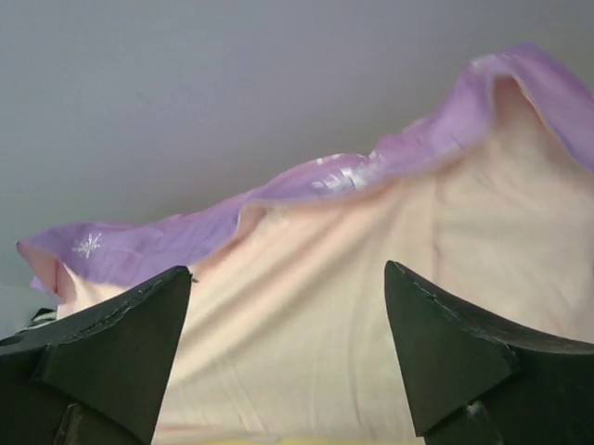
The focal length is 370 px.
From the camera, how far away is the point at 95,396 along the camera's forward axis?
0.080m

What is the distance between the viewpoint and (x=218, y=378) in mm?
352

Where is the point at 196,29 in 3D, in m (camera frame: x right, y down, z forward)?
(-0.095, -0.181, 0.336)

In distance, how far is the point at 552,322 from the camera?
0.289 meters

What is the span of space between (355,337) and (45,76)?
0.397 m

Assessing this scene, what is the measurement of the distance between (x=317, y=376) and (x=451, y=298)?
0.277m

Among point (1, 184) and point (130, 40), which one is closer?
point (130, 40)

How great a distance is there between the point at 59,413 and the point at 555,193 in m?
0.363

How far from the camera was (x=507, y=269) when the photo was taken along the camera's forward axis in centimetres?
30.9

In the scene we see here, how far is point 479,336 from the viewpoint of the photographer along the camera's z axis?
2.96 inches

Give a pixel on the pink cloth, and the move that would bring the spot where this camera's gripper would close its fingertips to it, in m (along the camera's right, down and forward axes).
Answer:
(335,324), offset (0.041, 0.077, 0.205)

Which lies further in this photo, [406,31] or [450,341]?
[406,31]

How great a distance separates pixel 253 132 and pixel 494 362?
1.402ft

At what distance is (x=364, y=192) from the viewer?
1.186 feet

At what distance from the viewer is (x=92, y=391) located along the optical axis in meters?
0.079

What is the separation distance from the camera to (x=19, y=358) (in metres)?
0.060

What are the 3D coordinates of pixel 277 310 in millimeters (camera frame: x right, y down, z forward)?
(-20, 83, 361)

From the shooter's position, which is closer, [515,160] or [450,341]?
[450,341]
